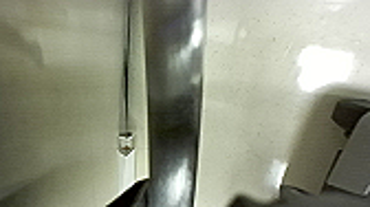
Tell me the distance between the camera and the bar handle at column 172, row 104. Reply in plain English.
22.8 cm or so.
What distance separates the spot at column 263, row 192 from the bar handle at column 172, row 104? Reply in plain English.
Approximately 72.3 cm.
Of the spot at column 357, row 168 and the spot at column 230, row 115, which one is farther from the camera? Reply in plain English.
The spot at column 230, row 115 is farther.
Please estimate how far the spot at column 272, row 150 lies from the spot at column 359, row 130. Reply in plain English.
Somewhere around 32.5 cm.
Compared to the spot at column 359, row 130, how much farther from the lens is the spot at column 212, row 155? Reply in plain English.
Looks like 37.9 cm.
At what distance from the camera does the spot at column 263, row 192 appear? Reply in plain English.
About 77.5 cm.
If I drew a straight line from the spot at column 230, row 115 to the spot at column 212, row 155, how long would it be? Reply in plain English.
About 18.5 cm, straight-line.
